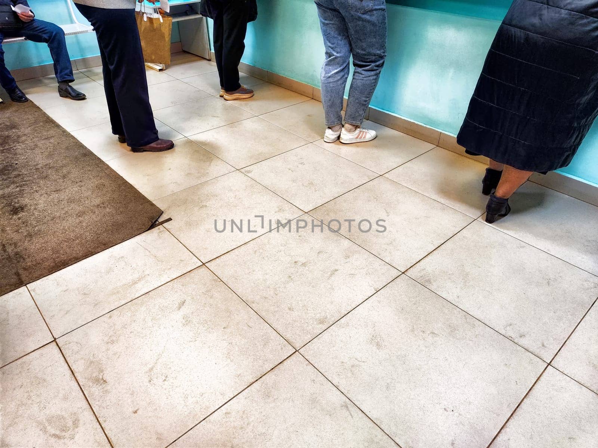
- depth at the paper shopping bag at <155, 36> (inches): 149
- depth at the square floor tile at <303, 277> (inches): 99
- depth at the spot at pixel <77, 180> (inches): 124
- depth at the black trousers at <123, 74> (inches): 122
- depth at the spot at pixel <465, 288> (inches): 98
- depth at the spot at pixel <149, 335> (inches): 89
